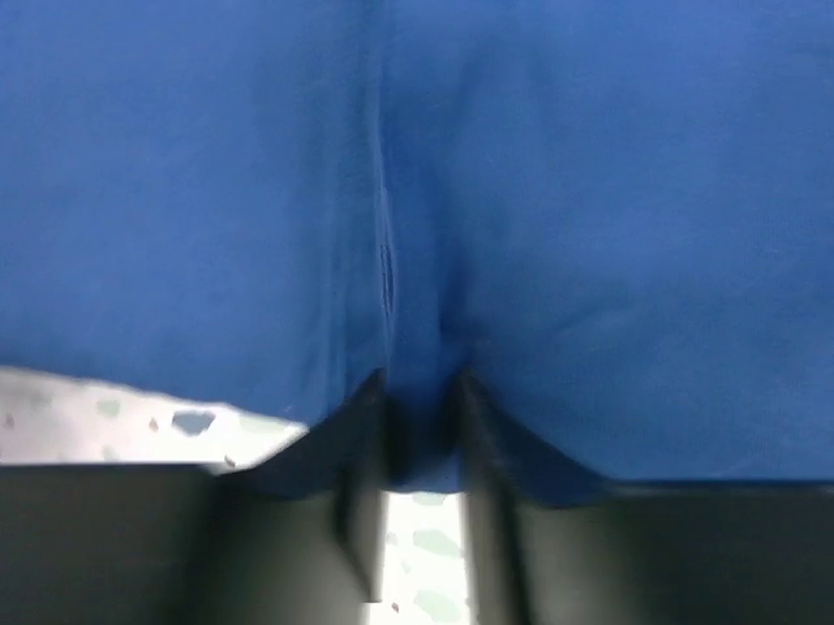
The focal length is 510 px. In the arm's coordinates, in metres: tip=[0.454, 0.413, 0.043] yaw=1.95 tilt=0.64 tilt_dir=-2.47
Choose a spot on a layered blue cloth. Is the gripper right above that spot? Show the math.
Layered blue cloth: at (267, 202)
Where the gripper would land: (422, 382)
Gap right in the picture ≈ -0.053 m
Gap up in the picture ≈ 0.050 m
Picture right, in the arm's axes = (cos(yaw), sin(yaw)) = (cos(1.95), sin(1.95)) = (-0.370, 0.929)
Picture up, in the arm's axes = (-sin(yaw), cos(yaw)) = (-0.929, -0.370)
Move = gap right · picture right + gap up · picture up = -0.053 · (-0.370, 0.929) + 0.050 · (-0.929, -0.370) = (-0.027, -0.068) m
Target = tip + move = (0.454, 0.413) + (-0.027, -0.068) = (0.427, 0.345) m
Distance to move = √((-0.027)² + (-0.068)²) = 0.073 m
Lined up (within 0.02 m)? 0.073 ≥ 0.02, so no
